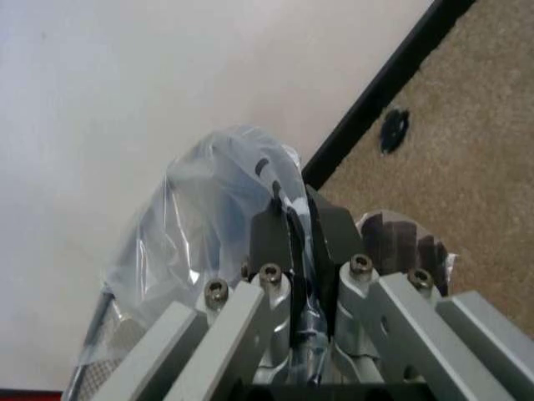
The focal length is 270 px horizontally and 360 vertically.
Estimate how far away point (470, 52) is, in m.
0.374
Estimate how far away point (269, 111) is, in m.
0.419
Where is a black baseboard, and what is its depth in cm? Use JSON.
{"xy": [440, 17], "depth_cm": 38.8}
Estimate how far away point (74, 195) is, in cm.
42.3
